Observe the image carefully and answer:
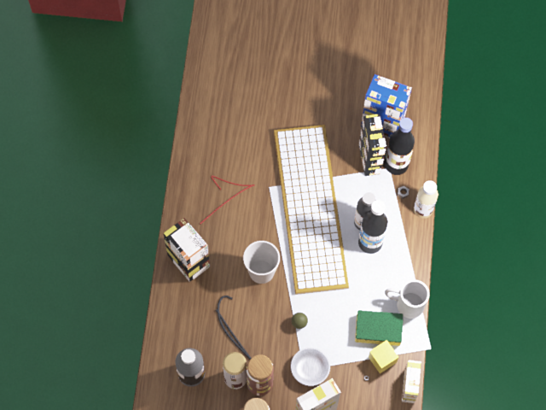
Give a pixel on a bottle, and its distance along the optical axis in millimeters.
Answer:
(400, 149), 3073 millimeters

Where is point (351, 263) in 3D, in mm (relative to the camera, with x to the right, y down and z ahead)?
(189, 141, 3118)

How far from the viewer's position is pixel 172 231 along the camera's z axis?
2.99 metres

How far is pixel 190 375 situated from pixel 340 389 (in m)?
0.36

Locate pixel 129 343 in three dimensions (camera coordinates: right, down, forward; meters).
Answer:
(-0.446, 0.430, 4.005)

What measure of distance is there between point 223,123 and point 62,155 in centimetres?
114.0

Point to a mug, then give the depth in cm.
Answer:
[410,298], 308.1 cm

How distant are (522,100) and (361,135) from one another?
4.384 feet

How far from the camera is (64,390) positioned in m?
3.95

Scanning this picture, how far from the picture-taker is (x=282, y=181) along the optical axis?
125.32 inches

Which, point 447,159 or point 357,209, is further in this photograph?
point 447,159

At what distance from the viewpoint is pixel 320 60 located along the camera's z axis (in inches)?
131.17

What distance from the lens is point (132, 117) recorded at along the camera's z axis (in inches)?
169.38

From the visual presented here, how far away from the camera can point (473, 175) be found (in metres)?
4.23

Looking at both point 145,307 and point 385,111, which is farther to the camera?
point 145,307

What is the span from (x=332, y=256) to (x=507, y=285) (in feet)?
3.80

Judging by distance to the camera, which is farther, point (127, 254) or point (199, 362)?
point (127, 254)

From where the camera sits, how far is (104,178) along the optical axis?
4216 millimetres

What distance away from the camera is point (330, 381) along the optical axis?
9.269 ft
